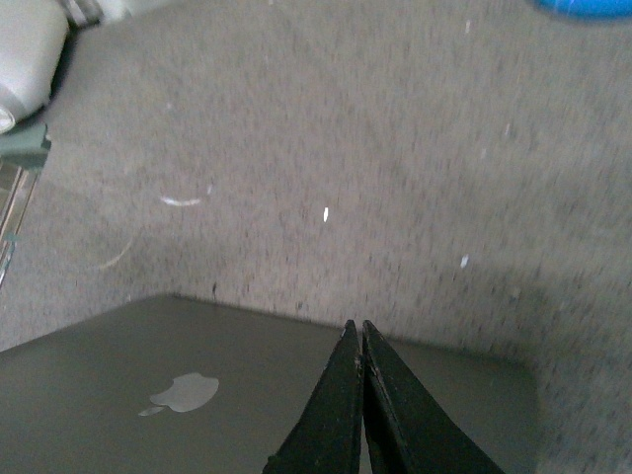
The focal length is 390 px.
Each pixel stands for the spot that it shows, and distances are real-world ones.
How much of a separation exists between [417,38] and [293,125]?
122 millimetres

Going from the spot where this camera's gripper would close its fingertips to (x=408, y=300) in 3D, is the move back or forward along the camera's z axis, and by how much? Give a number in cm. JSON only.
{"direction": "forward", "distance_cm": 15.8}

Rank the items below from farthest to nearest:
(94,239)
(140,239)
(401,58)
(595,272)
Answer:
(94,239)
(140,239)
(401,58)
(595,272)

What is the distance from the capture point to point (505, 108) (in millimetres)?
265

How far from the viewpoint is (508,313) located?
0.753 feet

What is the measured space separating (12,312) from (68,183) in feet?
0.552

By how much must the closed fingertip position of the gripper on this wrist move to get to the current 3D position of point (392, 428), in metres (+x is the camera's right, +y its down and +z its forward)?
(0.005, 0.010, -0.033)

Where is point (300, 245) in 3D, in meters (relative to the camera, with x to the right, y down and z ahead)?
(-0.012, 0.003, 0.308)

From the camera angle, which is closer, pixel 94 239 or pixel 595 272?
pixel 595 272

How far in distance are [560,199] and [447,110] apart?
0.100 m

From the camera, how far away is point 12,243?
50.7 cm

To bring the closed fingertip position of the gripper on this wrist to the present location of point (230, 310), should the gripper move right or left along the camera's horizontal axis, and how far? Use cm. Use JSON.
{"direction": "left", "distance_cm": 7.8}

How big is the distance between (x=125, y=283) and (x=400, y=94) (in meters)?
0.311

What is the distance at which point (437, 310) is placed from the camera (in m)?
0.248

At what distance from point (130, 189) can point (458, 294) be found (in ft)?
1.169

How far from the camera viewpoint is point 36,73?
53.3 cm

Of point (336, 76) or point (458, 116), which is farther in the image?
point (336, 76)

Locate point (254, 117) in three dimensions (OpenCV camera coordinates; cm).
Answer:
(-5.9, -11.8, 37.2)

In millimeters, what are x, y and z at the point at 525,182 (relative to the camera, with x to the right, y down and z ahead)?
(132, -38, 246)

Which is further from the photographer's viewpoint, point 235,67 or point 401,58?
point 235,67

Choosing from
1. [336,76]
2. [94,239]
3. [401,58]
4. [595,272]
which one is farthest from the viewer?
[94,239]

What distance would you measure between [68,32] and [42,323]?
0.452 metres

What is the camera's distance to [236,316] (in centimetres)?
30.9

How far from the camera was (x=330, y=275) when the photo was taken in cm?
28.9

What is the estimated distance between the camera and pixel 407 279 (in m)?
0.262

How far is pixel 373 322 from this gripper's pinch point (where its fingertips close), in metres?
0.170

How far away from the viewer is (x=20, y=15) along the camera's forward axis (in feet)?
1.706
